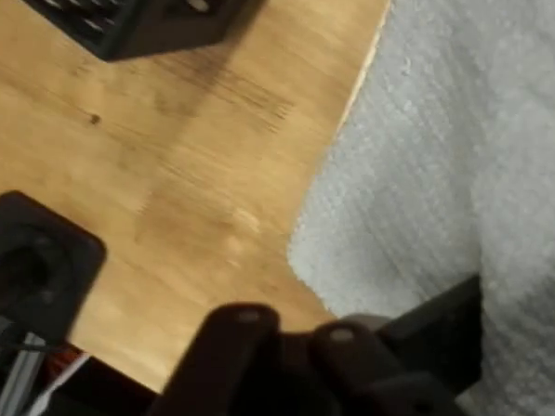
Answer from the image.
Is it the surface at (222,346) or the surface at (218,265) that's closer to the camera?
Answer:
The surface at (222,346) sits closer.
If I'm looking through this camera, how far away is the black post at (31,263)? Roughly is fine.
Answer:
45 cm or so.
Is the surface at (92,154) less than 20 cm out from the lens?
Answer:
no
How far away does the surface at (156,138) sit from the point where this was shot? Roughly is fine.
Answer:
Looks like 43 cm.
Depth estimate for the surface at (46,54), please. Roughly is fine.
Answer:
The surface at (46,54) sits about 43 cm away.
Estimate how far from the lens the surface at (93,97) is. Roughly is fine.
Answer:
43 cm, roughly.
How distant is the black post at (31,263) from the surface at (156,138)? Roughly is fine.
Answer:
That's roughly 11 cm.
